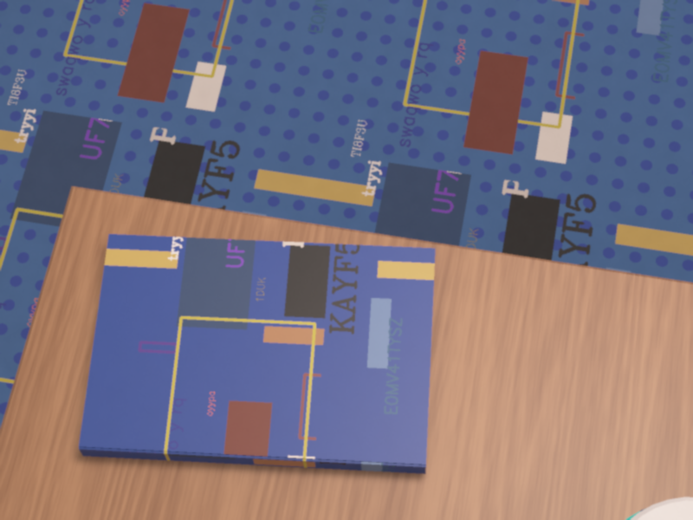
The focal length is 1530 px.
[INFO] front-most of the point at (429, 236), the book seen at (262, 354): book seen at (262, 354)
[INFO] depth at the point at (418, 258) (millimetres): 783
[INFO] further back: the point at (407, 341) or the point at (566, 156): point at (566, 156)
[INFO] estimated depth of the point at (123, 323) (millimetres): 773
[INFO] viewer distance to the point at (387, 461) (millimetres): 739
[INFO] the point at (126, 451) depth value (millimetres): 746
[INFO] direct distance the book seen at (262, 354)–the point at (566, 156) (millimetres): 849
